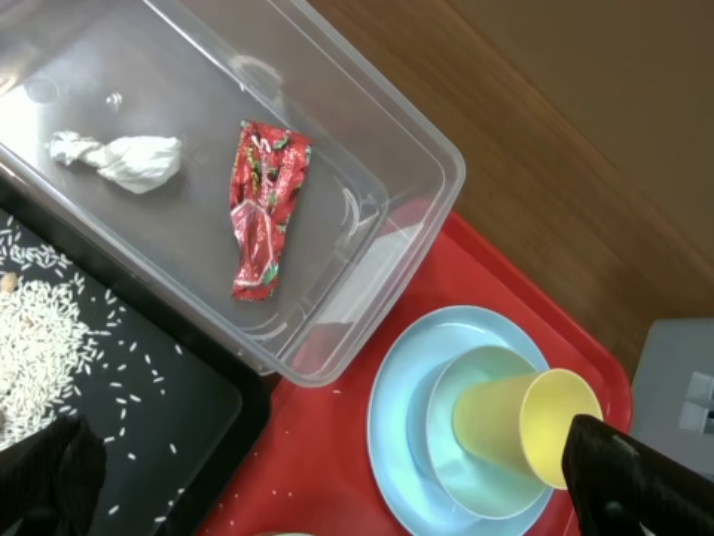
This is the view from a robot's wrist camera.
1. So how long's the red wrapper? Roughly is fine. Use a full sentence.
Lengthwise, the red wrapper comes in at around 13 centimetres.
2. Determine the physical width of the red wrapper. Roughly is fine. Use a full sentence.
The red wrapper measures 4 centimetres across.
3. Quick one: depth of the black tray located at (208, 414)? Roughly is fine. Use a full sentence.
Relative to the camera, the black tray located at (208, 414) sits at a depth of 32 centimetres.
